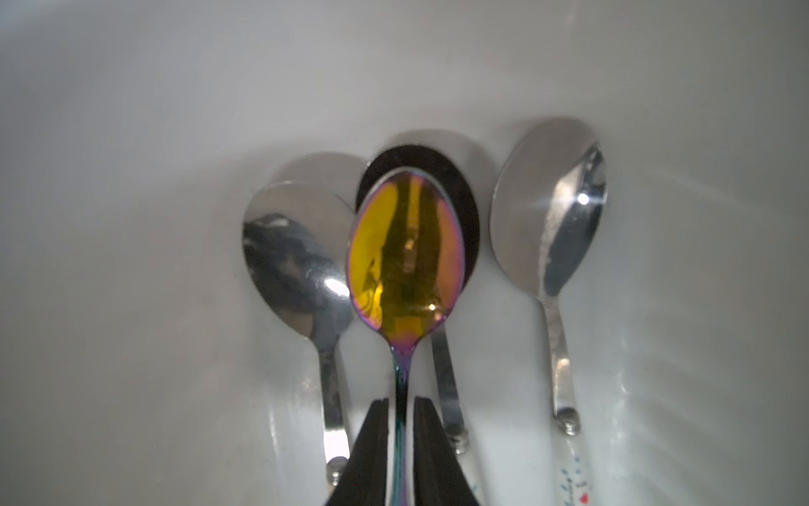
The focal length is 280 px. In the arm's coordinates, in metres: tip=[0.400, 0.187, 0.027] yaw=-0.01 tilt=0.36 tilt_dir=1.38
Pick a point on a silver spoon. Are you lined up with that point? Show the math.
Silver spoon: at (549, 197)
Going straight down, the gripper lands at: (402, 413)
Gap right in the image ≈ 0.041 m
Gap up in the image ≈ 0.067 m
Image right, in the arm's axes = (cos(yaw), sin(yaw)) = (cos(-0.01), sin(-0.01)) = (1.000, -0.010)
Image up, in the arm's axes = (-sin(yaw), cos(yaw)) = (0.010, 1.000)
Move = gap right * image right + gap up * image up = 0.041 * (1.000, -0.010) + 0.067 * (0.010, 1.000) = (0.042, 0.067) m
Target = tip + move = (0.400, 0.187) + (0.042, 0.067) = (0.442, 0.254) m
Distance to move = sqrt(0.042^2 + 0.067^2) = 0.079 m
Lined up (within 0.02 m)? 0.079 >= 0.02, so no
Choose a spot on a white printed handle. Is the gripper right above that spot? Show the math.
White printed handle: at (571, 462)
Going straight down, the gripper lands at: (402, 413)
Gap right in the image ≈ 0.061 m
Gap up in the image ≈ -0.020 m
Image right, in the arm's axes = (cos(yaw), sin(yaw)) = (cos(-0.01), sin(-0.01)) = (1.000, -0.010)
Image up, in the arm's axes = (-sin(yaw), cos(yaw)) = (0.010, 1.000)
Move = gap right * image right + gap up * image up = 0.061 * (1.000, -0.010) + (-0.020) * (0.010, 1.000) = (0.061, -0.021) m
Target = tip + move = (0.400, 0.187) + (0.061, -0.021) = (0.461, 0.166) m
Distance to move = sqrt(0.061^2 + (-0.021)^2) = 0.065 m
Lined up (within 0.02 m)? 0.065 >= 0.02, so no
